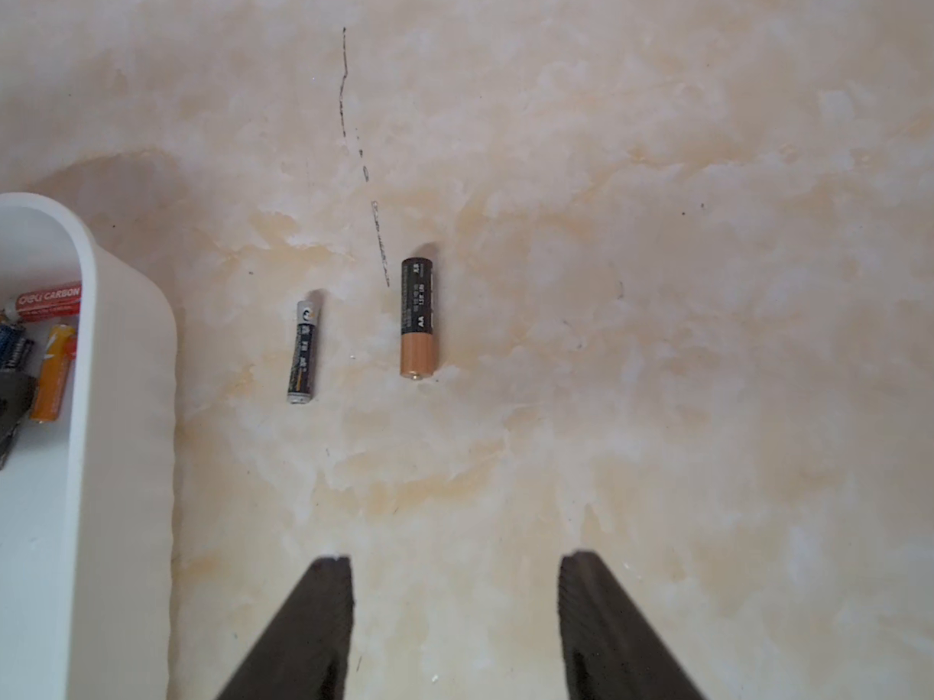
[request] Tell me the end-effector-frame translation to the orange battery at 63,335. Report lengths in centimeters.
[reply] left by 18.9 cm, down by 3.6 cm and forward by 15.3 cm
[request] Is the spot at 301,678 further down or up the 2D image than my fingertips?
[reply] down
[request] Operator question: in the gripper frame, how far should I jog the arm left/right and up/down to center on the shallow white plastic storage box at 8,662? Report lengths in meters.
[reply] left by 0.186 m and down by 0.133 m
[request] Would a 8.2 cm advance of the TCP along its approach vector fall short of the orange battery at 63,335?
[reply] yes
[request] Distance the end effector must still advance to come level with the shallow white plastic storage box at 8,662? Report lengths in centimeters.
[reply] roughly 6.6 cm
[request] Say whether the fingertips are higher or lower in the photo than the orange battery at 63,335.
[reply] lower
